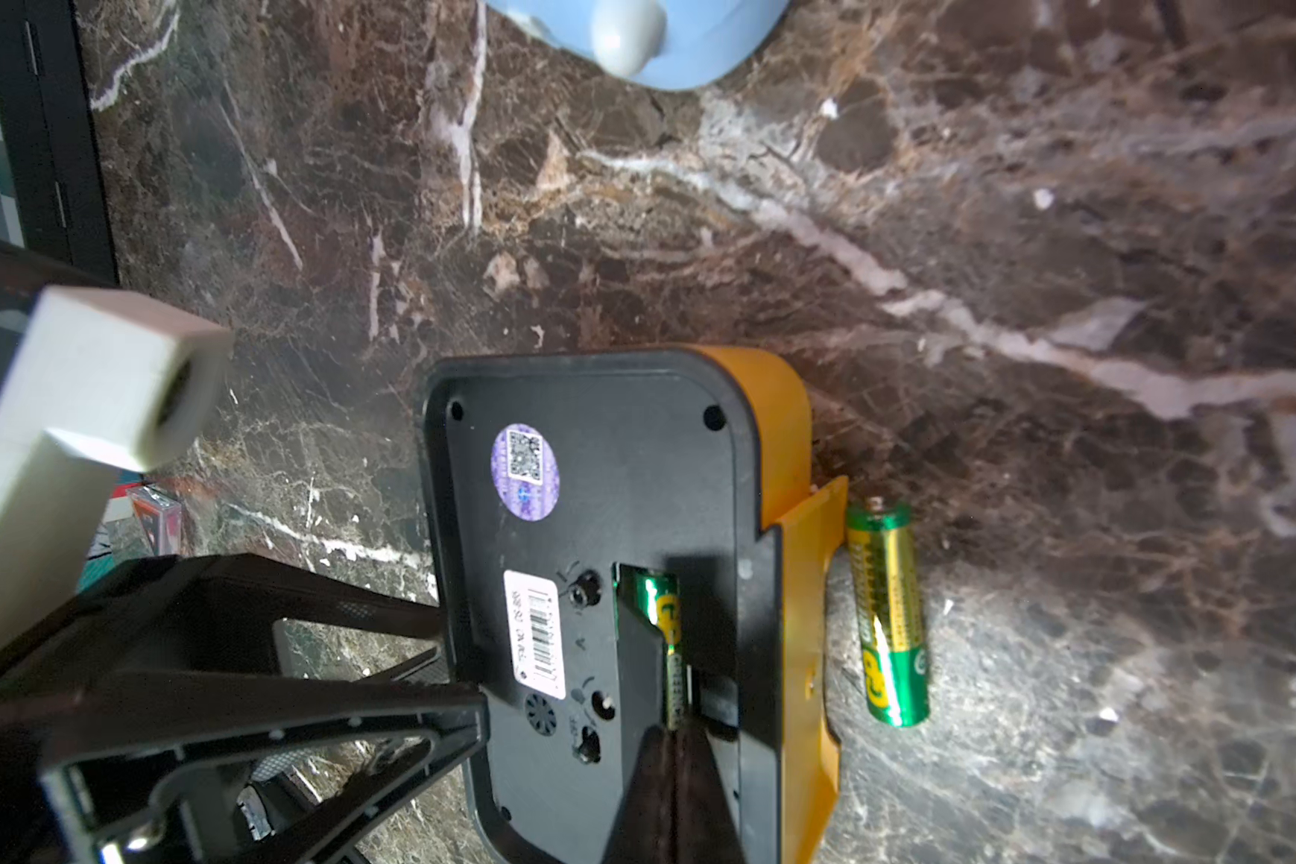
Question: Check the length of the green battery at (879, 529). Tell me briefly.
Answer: About 2.0 in, I think.

